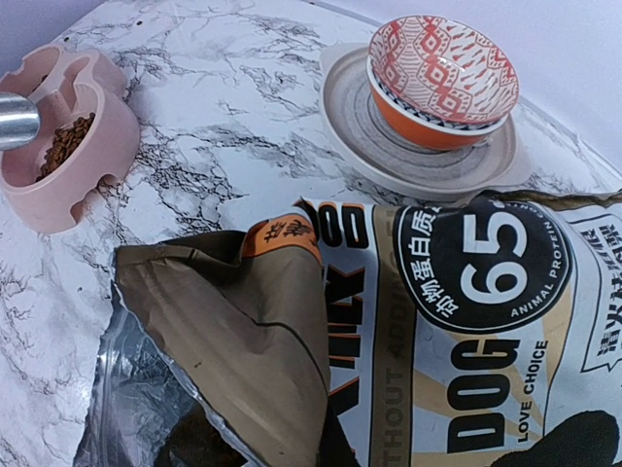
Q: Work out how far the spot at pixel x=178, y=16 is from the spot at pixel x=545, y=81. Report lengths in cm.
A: 48.7 centimeters.
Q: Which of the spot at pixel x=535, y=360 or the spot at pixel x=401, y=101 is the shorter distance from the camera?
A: The spot at pixel x=535, y=360.
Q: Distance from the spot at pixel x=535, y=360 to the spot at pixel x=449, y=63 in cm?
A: 25.1 centimeters.
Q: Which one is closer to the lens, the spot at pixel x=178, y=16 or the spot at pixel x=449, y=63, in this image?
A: The spot at pixel x=449, y=63.
